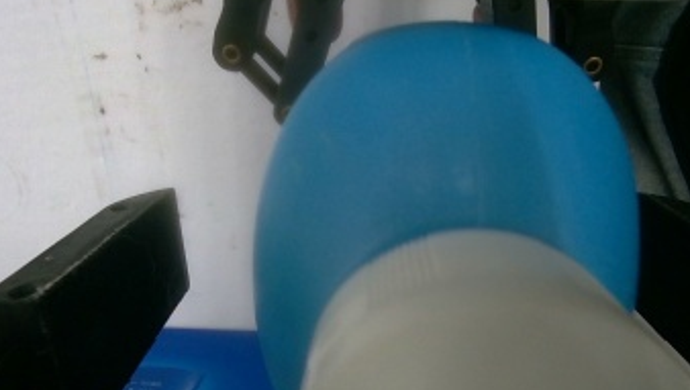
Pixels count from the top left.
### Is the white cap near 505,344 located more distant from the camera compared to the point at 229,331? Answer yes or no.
No

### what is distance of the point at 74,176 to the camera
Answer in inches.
11.0 inches, roughly.

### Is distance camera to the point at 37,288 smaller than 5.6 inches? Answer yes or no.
Yes

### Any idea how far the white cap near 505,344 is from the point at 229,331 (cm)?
Close to 28.4 centimetres.

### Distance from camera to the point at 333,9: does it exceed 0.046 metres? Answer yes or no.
Yes

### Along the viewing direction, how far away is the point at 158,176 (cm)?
Somewhere near 27.5 centimetres.

